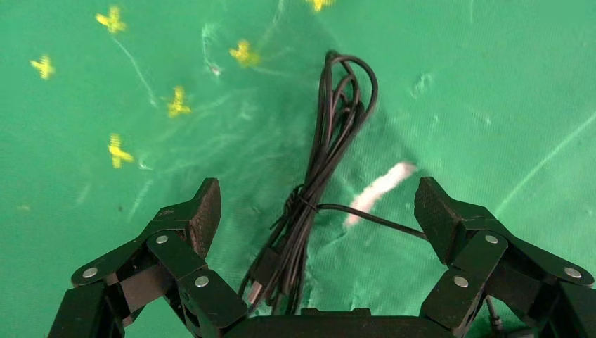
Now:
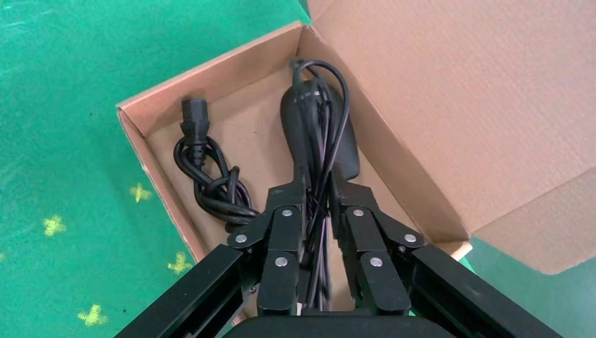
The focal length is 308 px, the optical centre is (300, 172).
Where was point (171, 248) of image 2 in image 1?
out of view
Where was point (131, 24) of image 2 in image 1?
out of view
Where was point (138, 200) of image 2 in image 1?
out of view
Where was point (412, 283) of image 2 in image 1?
on the gripper
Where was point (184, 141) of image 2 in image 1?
out of view
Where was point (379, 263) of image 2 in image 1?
on the gripper
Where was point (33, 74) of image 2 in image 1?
out of view
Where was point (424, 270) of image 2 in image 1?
on the gripper
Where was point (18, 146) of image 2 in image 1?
out of view
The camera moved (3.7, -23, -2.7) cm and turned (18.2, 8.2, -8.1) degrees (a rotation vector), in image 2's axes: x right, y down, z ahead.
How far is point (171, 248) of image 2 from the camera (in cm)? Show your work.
In image 1: out of view, so can't triangulate
Estimated depth ~ 25.0 cm
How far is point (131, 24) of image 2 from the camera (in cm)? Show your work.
In image 1: out of view, so can't triangulate
Estimated depth ~ 31.3 cm
